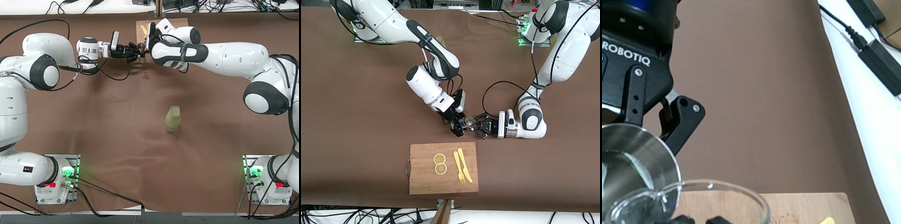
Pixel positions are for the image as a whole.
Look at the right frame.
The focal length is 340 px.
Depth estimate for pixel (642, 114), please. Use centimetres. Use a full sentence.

Measured from the camera, pixel (642, 114) is 19.1 cm away.

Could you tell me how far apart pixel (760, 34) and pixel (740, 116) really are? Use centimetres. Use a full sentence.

The distance of pixel (760, 34) from pixel (740, 116) is about 15.5 cm.

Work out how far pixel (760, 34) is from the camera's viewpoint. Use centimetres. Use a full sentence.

Seen from the camera, pixel (760, 34) lies at a depth of 49.6 cm.

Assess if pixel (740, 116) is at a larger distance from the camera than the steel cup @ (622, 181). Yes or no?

Yes

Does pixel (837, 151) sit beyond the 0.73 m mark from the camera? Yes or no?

No

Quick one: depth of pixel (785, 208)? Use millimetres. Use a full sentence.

Pixel (785, 208) sits 355 mm from the camera.

